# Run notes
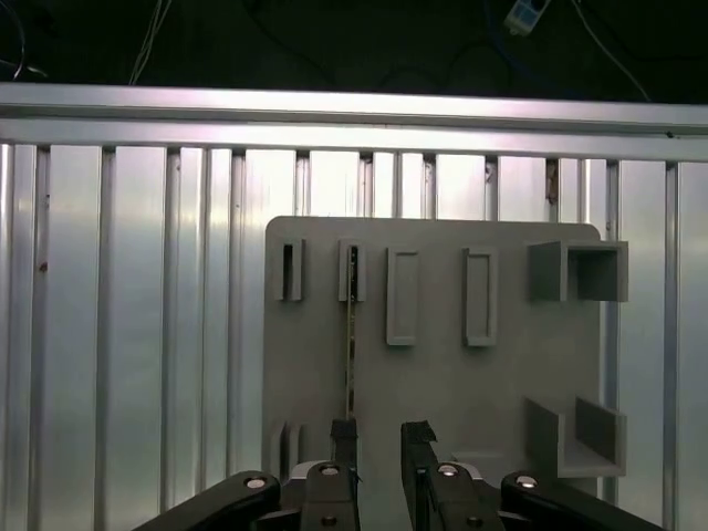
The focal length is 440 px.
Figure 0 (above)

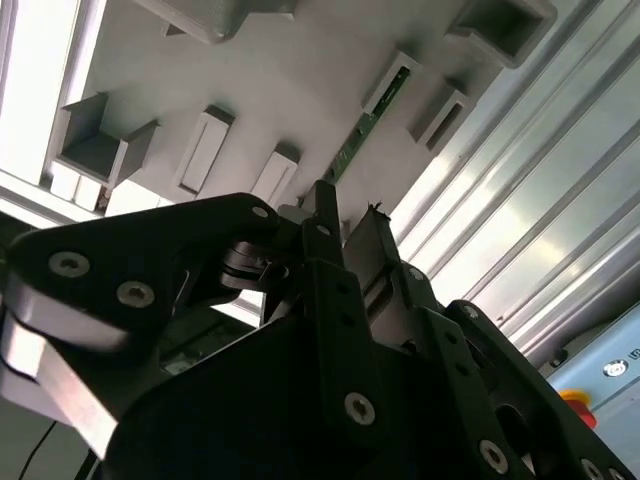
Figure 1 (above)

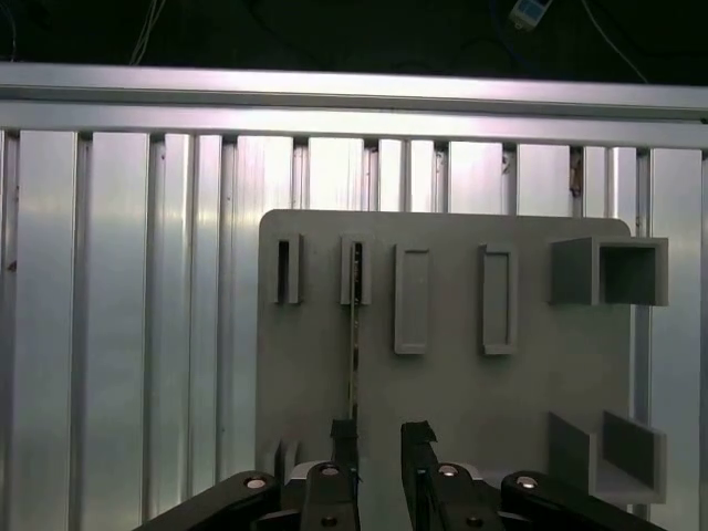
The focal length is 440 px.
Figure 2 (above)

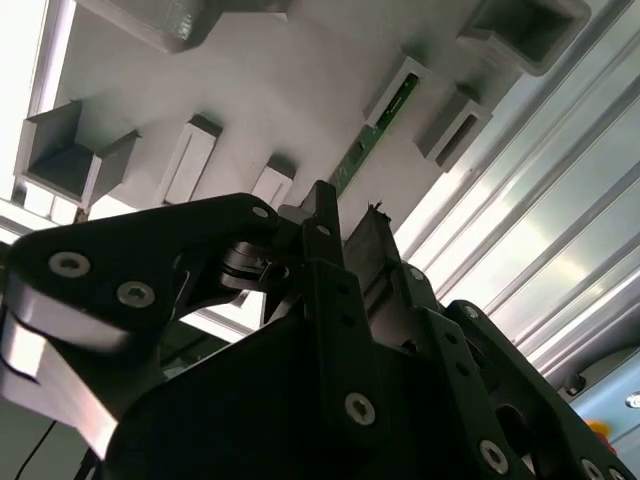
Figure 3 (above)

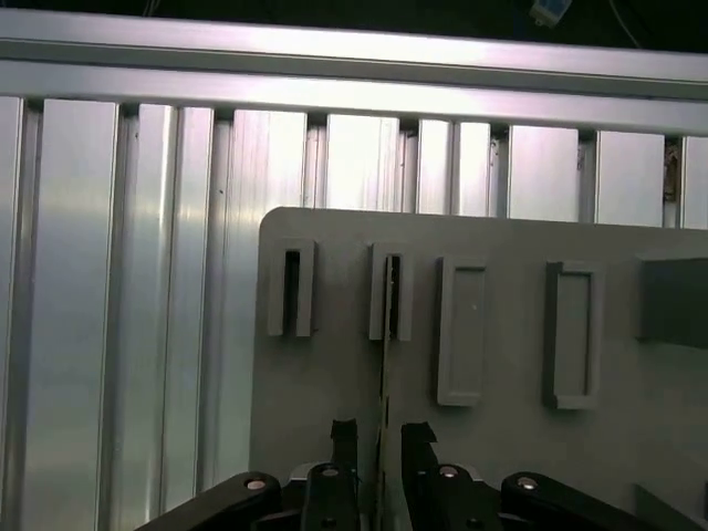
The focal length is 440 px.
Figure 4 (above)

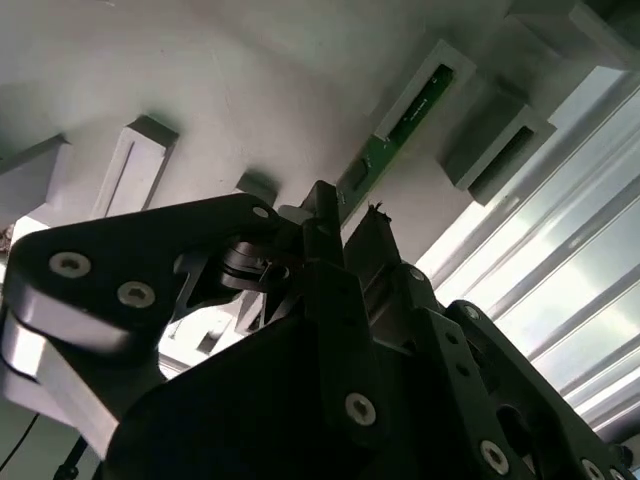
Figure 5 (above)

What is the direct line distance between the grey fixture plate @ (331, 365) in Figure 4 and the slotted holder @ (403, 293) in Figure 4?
4.6 centimetres

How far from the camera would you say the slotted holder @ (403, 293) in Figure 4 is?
15.6 centimetres

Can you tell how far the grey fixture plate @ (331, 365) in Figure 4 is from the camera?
17.8 centimetres

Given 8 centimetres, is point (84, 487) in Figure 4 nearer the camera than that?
no

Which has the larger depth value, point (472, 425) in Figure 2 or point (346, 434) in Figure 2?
point (472, 425) in Figure 2

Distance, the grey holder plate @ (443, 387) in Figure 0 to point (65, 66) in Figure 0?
126.3 centimetres

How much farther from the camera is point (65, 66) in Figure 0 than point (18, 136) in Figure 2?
83.4 centimetres

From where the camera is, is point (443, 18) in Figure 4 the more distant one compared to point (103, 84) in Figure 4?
yes

